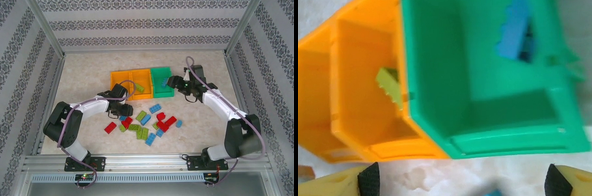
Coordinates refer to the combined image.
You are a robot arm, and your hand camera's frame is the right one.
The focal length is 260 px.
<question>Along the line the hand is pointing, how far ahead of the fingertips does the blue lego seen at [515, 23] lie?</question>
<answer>13.7 centimeters</answer>
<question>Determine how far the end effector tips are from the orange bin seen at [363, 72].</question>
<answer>24.7 centimeters</answer>
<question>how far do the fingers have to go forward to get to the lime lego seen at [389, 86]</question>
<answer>19.8 centimeters</answer>
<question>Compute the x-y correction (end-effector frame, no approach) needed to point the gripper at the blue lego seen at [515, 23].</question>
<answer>4.5 centimeters to the right, then 2.5 centimeters up</answer>
